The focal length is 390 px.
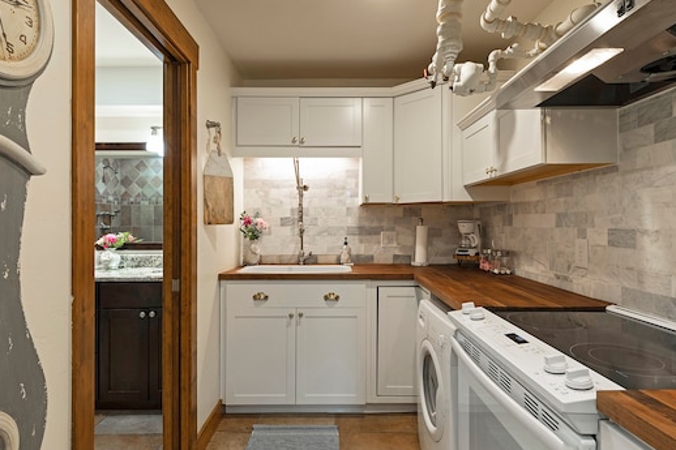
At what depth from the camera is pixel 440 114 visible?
2662 millimetres

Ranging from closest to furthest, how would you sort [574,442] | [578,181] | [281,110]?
[574,442]
[578,181]
[281,110]

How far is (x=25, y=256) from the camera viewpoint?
36.9 inches

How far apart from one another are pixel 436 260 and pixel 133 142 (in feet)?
8.49

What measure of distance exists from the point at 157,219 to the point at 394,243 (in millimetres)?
1909

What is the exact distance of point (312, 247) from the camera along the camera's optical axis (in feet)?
10.4

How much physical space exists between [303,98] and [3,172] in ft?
7.25

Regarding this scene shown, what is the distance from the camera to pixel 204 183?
226 centimetres

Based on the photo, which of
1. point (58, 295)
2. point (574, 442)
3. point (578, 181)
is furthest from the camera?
point (578, 181)

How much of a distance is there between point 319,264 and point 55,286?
2.19m

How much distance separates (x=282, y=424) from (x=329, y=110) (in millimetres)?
2175

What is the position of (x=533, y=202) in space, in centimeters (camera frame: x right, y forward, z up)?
(116, 227, 13)

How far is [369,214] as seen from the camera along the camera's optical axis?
124 inches

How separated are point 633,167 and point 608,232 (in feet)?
0.96

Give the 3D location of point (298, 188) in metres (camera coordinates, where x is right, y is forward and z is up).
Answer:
(-0.32, 3.13, 0.29)

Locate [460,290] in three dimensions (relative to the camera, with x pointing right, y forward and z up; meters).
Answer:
(0.60, 1.89, -0.32)

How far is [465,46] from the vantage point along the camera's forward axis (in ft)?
8.55

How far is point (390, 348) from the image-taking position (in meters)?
2.53

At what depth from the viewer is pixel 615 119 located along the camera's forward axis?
1599 millimetres

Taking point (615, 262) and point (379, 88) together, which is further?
point (379, 88)

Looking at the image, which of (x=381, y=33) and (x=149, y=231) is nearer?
(x=381, y=33)

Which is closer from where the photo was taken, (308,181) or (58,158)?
(58,158)

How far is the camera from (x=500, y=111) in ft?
6.65
